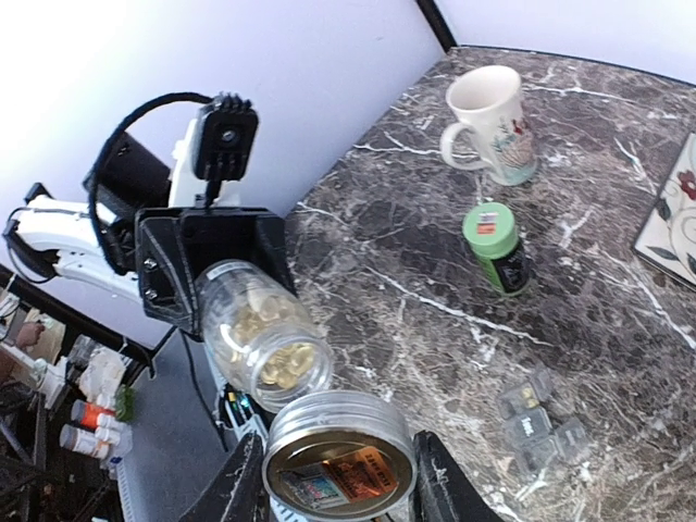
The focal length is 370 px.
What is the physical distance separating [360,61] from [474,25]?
0.886 ft

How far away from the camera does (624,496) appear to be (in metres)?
0.208

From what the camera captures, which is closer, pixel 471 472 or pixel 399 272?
pixel 471 472

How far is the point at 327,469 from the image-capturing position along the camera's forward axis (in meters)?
0.079

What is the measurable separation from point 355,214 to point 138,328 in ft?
1.734

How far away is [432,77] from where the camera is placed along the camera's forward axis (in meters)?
0.708

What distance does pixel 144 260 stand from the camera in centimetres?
20.7

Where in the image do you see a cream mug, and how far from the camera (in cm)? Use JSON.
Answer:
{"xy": [491, 119], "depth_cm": 36.6}

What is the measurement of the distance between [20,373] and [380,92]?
4.801ft

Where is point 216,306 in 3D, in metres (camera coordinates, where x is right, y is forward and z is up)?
(-0.057, 0.168, -0.021)

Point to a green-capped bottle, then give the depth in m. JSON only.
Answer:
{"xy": [495, 248], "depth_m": 0.315}

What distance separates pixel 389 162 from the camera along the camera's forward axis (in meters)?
0.632

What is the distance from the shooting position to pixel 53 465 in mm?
2386

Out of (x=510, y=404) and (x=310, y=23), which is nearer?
(x=510, y=404)

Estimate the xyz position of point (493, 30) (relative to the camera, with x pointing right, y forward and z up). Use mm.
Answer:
(327, 633, 484)

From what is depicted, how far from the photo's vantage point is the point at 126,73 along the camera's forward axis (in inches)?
20.03

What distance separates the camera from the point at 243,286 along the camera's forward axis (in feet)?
0.577

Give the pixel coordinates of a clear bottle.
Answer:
(266, 343)

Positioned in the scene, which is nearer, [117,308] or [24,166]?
[24,166]

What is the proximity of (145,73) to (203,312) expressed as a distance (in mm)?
563
